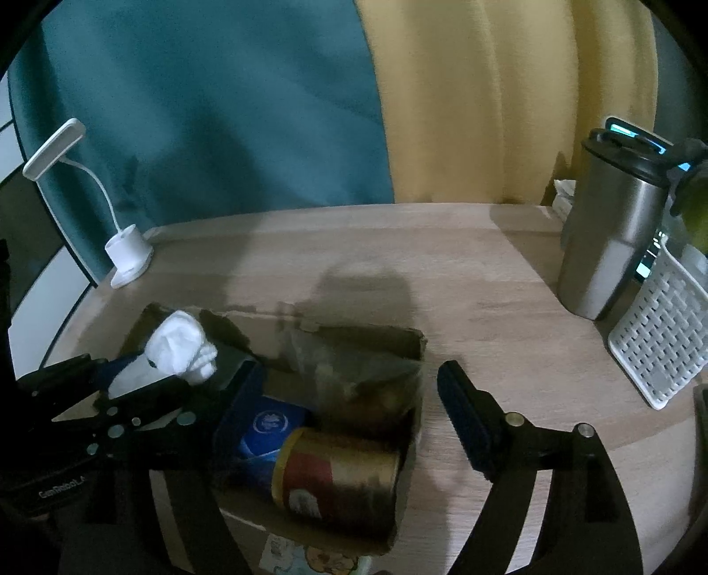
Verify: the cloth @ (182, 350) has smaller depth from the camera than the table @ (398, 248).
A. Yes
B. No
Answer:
A
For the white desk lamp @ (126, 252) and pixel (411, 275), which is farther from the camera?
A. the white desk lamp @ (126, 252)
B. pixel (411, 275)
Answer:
A
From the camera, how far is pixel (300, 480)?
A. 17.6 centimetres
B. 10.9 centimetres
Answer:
B
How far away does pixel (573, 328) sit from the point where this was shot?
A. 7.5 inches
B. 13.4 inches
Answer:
A
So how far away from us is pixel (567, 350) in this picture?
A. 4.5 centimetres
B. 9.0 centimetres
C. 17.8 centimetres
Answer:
C
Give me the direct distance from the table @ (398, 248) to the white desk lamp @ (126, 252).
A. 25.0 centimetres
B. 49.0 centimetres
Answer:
B
